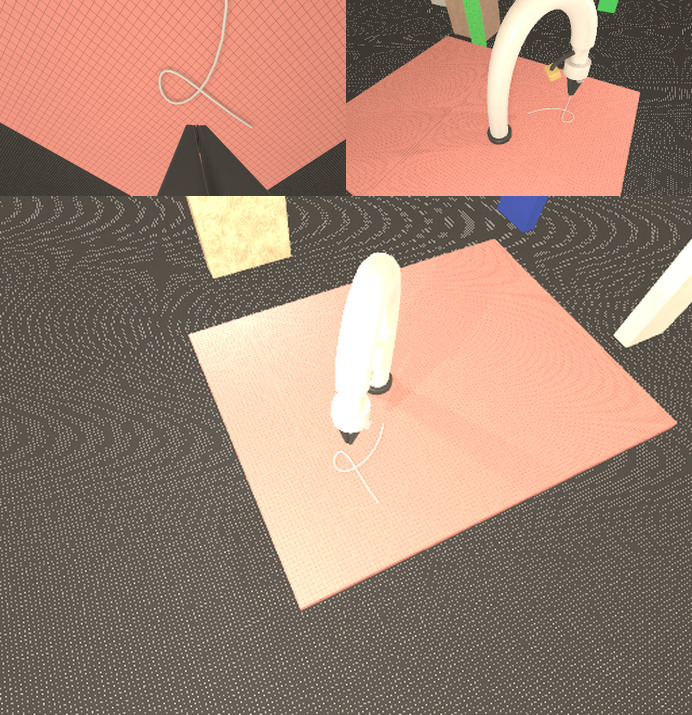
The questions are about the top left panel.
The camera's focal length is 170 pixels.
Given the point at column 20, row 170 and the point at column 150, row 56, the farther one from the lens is the point at column 20, row 170.
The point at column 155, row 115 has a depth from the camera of 26.5 cm.
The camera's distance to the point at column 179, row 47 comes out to 22.5 cm.
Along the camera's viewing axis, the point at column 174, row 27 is 21.6 cm out.
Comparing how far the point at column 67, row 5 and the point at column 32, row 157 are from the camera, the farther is the point at column 32, row 157.
